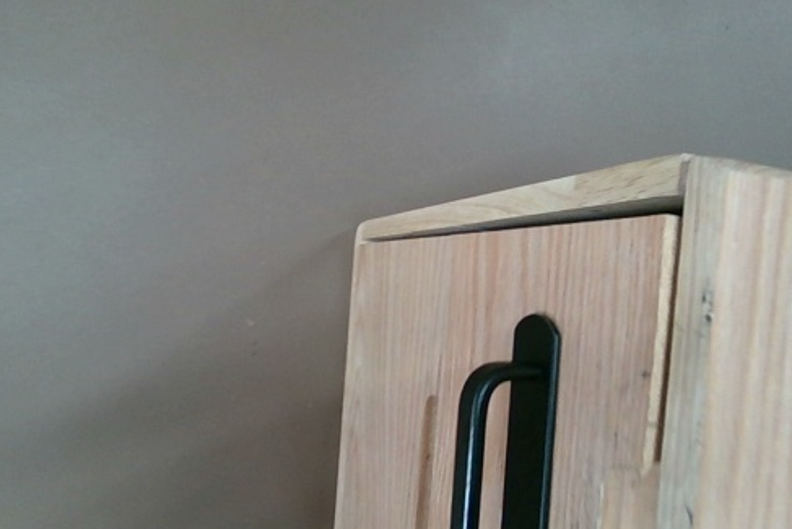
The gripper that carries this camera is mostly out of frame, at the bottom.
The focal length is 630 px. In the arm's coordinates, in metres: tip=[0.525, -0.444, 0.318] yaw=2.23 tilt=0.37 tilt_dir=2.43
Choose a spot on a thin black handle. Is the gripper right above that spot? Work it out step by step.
Thin black handle: at (537, 339)
Where the gripper would land: (184, 348)
Gap right in the image ≈ 0.106 m
Gap up in the image ≈ 0.033 m
Image right, in the arm's axes = (cos(yaw), sin(yaw)) = (cos(2.23), sin(2.23)) = (-0.612, 0.790)
Image up, in the arm's axes = (-sin(yaw), cos(yaw)) = (-0.790, -0.612)
Move = gap right · image right + gap up · image up = 0.106 · (-0.612, 0.790) + 0.033 · (-0.790, -0.612) = (-0.091, 0.064) m
Target = tip + move = (0.525, -0.444) + (-0.091, 0.064) = (0.434, -0.380) m
Length of the move = √((-0.091)² + 0.064²) = 0.111 m
Lined up (within 0.02 m)? 0.111 ≥ 0.02, so no
